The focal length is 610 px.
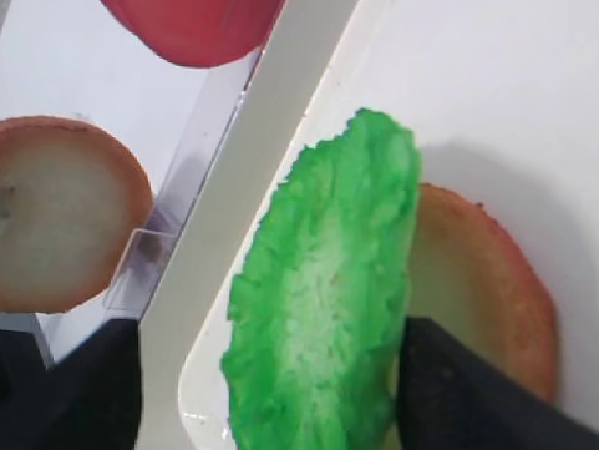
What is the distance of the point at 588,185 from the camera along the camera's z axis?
0.159 meters

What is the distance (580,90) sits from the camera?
16.5 centimetres

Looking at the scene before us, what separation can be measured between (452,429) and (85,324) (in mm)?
301

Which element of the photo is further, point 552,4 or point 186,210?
point 186,210

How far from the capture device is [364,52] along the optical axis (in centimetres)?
22.5

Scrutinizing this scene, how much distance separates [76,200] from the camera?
26.9 cm

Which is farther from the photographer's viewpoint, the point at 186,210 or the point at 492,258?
the point at 186,210

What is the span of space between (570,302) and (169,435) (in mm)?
176

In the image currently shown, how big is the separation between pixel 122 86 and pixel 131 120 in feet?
0.099

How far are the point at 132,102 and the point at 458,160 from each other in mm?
231

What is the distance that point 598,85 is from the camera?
0.531 feet

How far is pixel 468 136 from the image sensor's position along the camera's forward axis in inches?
7.39

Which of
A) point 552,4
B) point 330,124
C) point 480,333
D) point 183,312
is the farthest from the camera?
point 183,312

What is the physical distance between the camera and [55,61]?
1.524 ft

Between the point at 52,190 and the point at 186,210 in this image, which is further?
the point at 186,210

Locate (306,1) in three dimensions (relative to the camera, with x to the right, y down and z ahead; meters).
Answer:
(0.003, -0.081, 0.223)

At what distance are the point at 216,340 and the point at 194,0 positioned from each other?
137 mm

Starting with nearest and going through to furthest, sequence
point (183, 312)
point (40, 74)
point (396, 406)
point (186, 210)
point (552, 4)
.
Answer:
point (396, 406) < point (552, 4) < point (183, 312) < point (186, 210) < point (40, 74)

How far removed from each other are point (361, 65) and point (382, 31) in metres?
0.013

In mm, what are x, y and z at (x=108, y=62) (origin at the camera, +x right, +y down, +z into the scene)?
(-124, -106, 393)

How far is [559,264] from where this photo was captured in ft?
0.525

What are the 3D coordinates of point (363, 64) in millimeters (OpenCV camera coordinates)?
(23, -59, 224)

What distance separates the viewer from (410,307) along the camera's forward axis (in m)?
0.161
